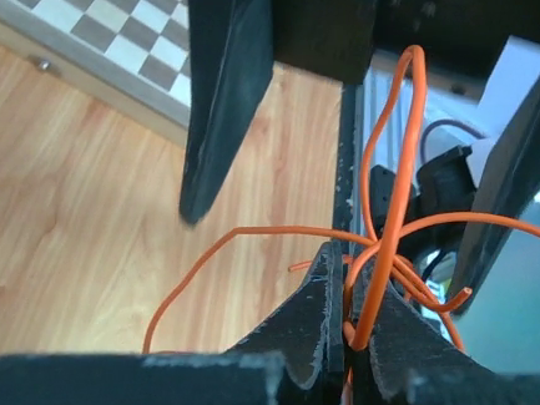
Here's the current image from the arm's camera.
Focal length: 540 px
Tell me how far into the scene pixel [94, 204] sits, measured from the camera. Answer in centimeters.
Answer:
44.4 centimeters.
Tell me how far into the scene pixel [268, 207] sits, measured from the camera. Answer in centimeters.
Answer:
53.9 centimeters.
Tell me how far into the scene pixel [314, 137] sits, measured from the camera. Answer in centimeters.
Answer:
62.8 centimeters.
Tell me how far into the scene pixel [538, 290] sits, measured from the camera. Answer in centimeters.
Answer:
73.9 centimeters.
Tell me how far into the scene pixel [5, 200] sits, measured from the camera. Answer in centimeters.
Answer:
41.0 centimeters.
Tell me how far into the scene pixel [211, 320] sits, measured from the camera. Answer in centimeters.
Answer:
45.1 centimeters.
